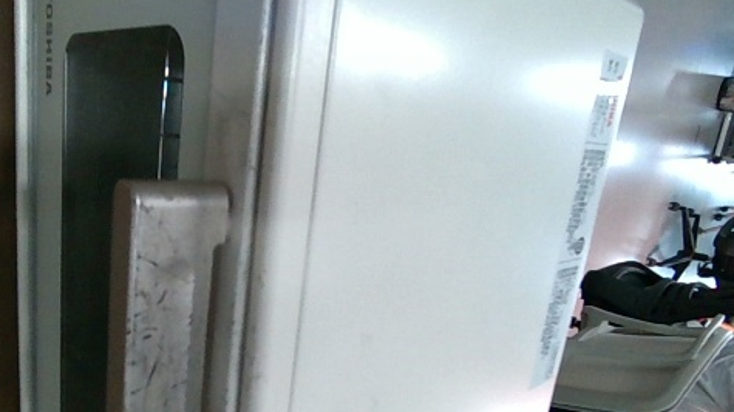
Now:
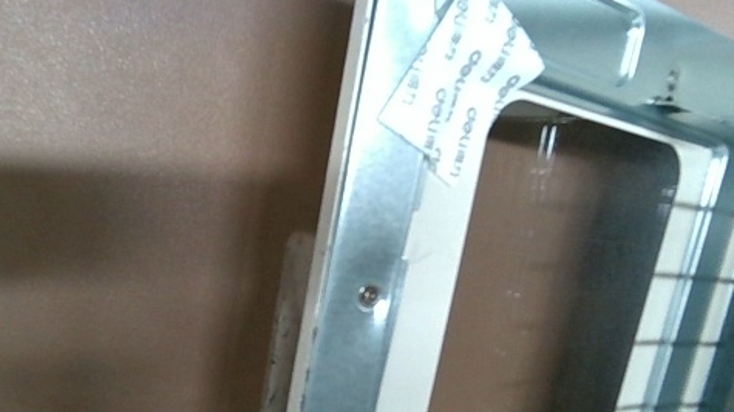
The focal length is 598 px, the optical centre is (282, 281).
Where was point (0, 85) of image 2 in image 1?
out of view
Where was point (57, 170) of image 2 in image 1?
out of view
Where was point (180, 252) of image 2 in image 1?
out of view
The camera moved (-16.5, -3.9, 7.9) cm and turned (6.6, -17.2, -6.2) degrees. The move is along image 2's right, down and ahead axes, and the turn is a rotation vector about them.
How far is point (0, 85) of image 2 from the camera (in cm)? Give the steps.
In image 1: out of view, so can't triangulate
Estimated depth ~ 14.2 cm
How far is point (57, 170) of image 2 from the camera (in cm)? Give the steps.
In image 1: out of view, so can't triangulate
Estimated depth ~ 15.1 cm
